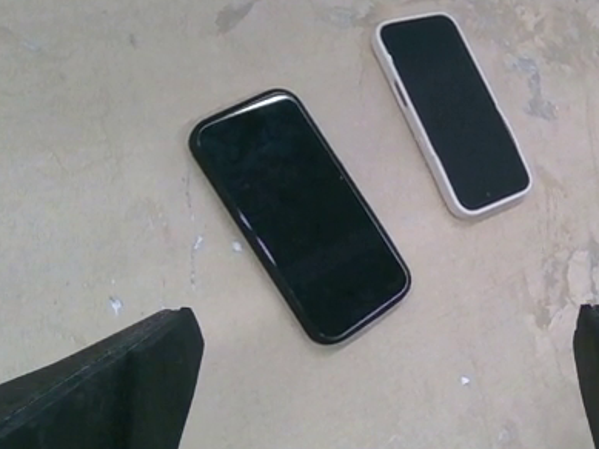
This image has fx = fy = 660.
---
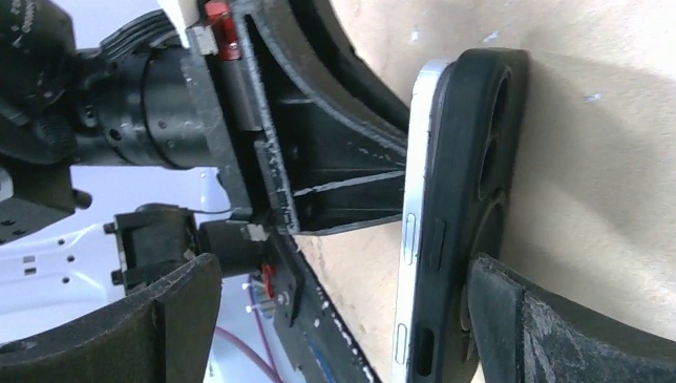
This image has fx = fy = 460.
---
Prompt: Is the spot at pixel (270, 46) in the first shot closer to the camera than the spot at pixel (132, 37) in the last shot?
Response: Nope

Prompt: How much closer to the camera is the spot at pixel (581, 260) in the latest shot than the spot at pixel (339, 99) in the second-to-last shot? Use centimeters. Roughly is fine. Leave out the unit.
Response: 27

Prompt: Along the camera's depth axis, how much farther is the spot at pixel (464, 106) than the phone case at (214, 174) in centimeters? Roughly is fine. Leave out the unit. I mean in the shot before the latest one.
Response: 7

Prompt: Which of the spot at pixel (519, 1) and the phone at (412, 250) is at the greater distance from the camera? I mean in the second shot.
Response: spot at pixel (519, 1)

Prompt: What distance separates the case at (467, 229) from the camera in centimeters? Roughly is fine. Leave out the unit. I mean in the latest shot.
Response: 14

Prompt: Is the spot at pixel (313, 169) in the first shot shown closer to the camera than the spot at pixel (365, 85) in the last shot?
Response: Nope

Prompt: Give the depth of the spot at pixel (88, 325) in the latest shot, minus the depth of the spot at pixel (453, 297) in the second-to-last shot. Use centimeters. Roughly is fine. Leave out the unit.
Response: -34

